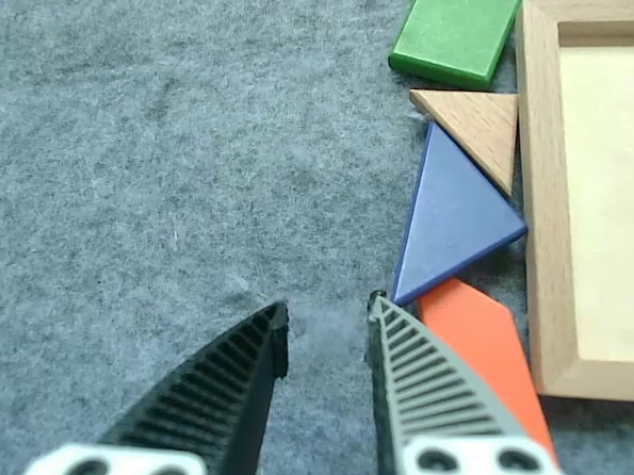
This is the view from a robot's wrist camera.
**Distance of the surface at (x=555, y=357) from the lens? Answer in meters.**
0.13 meters

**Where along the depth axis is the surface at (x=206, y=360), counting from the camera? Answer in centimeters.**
10 centimeters

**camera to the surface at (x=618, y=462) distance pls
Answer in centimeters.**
13 centimeters

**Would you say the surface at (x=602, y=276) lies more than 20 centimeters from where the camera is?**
no

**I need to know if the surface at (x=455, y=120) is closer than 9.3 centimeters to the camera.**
no

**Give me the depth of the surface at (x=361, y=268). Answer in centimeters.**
16 centimeters

